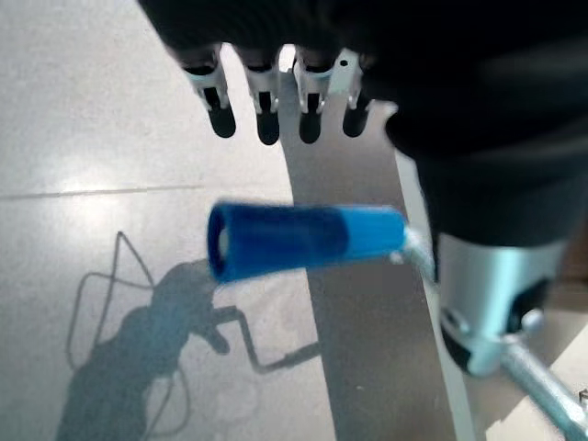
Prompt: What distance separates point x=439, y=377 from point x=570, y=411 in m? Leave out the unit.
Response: 0.597

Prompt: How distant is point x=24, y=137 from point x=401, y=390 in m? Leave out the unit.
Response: 0.719

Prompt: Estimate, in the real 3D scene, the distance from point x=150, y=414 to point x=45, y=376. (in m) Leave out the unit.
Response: 0.124

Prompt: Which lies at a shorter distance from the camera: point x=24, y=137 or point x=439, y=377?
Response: point x=24, y=137

